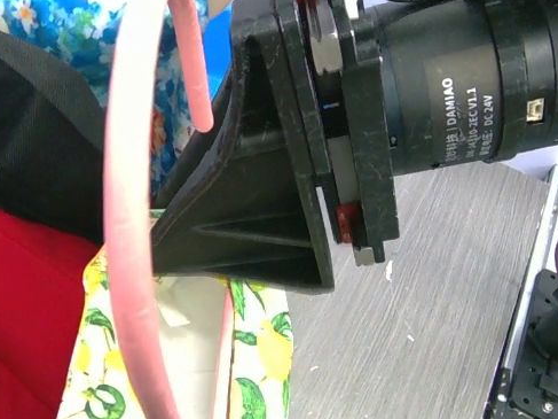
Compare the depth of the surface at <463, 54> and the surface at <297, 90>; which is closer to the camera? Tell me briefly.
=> It's the surface at <297, 90>.
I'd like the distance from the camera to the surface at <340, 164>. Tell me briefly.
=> Depth: 5.7 inches.
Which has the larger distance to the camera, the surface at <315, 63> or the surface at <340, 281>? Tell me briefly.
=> The surface at <340, 281>.
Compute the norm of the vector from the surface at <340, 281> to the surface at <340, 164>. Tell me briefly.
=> Straight line: 16.9 inches.
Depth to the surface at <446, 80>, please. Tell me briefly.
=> 5.8 inches from the camera.
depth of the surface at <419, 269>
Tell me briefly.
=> I'd say 22.9 inches.
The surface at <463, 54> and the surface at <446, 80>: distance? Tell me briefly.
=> Somewhere around 0.3 inches.
